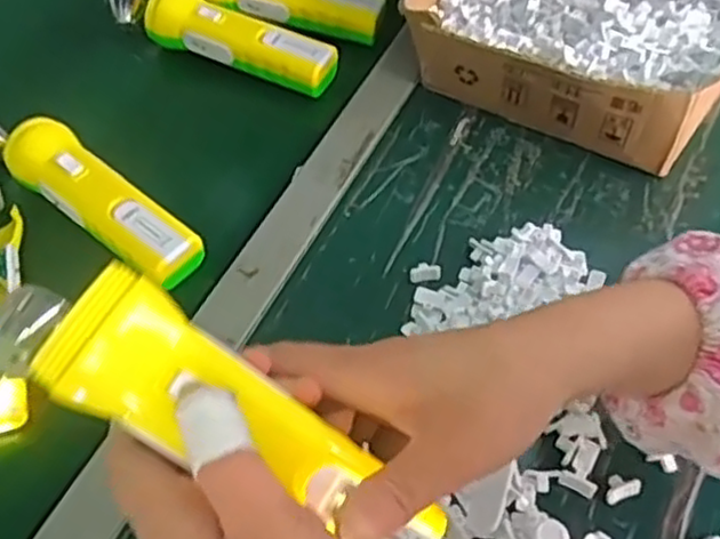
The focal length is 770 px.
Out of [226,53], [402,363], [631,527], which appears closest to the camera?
[402,363]

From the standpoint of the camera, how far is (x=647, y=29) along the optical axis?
577 millimetres

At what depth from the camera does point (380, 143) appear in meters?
0.608

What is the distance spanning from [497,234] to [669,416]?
221mm

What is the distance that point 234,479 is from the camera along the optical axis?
0.250m

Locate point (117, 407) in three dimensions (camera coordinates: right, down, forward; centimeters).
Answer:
(-8.5, 4.8, 27.2)

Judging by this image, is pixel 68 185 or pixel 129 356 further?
pixel 68 185

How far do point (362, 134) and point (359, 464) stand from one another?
0.360 metres

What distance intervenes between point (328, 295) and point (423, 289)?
6.4 cm

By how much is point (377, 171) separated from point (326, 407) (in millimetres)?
308

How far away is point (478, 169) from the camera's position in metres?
0.589

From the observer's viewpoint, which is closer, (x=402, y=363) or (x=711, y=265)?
(x=402, y=363)

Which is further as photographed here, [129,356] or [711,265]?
[711,265]

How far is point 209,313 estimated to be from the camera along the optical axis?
20.30 inches

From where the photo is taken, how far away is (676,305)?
34.2cm

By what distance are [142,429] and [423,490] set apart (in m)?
0.103

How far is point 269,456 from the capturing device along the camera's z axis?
286mm

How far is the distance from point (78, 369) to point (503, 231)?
351mm

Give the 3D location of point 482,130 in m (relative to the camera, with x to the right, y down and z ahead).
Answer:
(0.098, -0.110, 0.614)

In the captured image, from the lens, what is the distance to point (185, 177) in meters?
0.954

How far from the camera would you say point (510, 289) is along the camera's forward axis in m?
0.502

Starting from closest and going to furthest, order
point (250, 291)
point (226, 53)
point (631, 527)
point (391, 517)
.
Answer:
point (391, 517) → point (631, 527) → point (250, 291) → point (226, 53)

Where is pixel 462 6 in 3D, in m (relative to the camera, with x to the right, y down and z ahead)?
(0.084, -0.216, 0.634)
